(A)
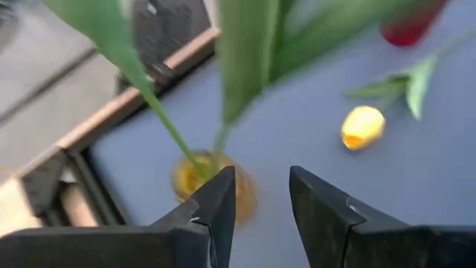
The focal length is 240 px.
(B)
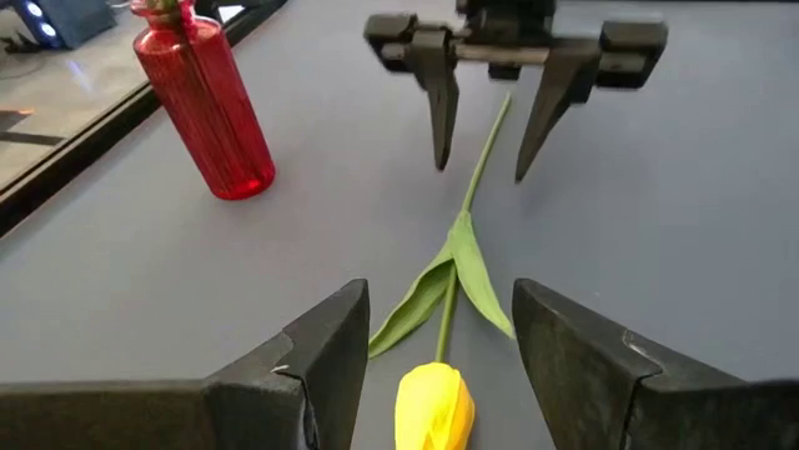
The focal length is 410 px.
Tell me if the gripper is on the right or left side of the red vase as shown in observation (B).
Right.
